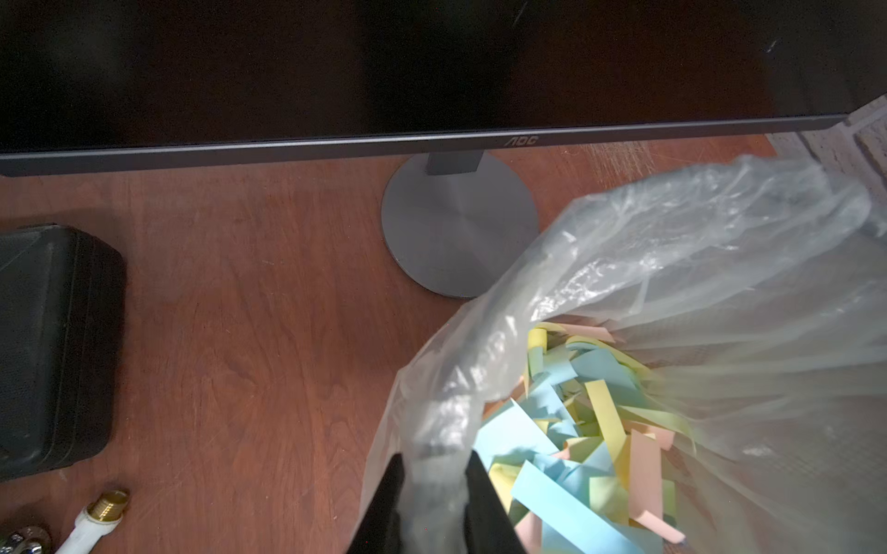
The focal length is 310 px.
forward reach from the jaw tips to the pale yellow sticky note @ (598,393):
7.7 cm
the pale yellow sticky note @ (598,393) L/R of the fingertips:
Right
